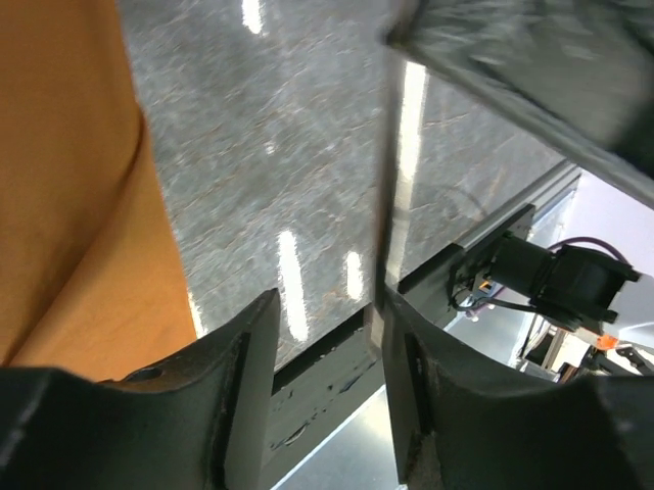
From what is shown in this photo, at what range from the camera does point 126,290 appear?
6.42 inches

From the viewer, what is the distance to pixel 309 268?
0.27 meters

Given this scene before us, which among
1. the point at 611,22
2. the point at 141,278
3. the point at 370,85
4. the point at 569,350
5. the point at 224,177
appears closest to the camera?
the point at 611,22

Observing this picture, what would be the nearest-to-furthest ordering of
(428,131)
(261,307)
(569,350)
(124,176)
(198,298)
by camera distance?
(261,307) → (124,176) → (198,298) → (428,131) → (569,350)

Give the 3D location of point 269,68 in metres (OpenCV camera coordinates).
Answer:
(-0.030, -0.084, 0.189)

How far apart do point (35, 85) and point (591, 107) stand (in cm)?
14.7

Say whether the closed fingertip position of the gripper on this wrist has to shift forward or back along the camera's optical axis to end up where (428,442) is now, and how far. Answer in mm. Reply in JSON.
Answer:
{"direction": "back", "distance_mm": 79}

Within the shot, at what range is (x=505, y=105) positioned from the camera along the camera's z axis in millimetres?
78

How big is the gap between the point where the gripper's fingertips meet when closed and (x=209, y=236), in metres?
0.09

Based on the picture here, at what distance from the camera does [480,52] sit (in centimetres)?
7.2

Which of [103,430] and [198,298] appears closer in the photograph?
[103,430]

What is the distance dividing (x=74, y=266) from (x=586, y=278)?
453 mm

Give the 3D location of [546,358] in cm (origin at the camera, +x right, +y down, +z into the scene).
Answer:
(73.8, 38.9, 137.4)

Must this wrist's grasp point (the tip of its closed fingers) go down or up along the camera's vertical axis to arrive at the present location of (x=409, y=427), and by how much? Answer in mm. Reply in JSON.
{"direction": "down", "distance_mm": 22}

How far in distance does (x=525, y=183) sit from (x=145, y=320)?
1.572 feet

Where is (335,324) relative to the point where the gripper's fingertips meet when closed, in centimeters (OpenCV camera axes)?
(0.4, 4.5, 17.7)

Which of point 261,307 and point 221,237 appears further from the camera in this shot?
point 221,237

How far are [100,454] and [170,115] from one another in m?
0.15

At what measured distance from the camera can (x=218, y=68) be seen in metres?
0.17

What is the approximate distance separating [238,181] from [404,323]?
5.06 inches

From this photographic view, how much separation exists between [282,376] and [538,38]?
0.936 ft

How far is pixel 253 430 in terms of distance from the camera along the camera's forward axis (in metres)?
0.10

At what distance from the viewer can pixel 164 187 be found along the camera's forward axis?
0.579 ft

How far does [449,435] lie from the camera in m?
0.06

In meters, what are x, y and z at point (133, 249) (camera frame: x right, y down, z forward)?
(-0.079, 0.001, 0.158)

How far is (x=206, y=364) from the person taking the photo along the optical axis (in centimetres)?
7.8

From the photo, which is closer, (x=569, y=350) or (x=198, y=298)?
(x=198, y=298)
